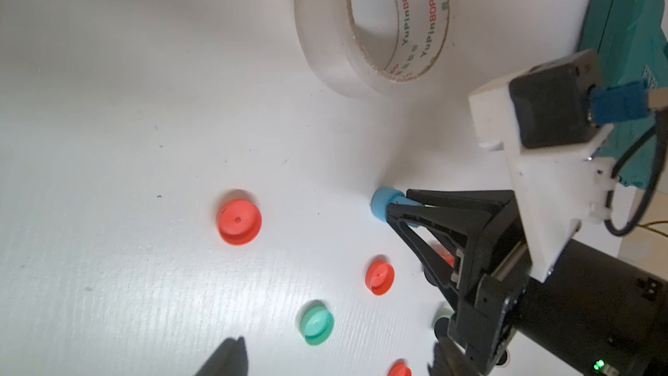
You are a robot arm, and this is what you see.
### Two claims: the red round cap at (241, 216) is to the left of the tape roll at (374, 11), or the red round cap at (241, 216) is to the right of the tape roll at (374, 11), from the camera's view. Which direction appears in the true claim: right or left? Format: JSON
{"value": "left"}

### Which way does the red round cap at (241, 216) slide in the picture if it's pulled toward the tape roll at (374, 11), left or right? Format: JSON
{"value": "right"}

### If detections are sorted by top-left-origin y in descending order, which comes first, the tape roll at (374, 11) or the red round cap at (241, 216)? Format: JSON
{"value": "the red round cap"}

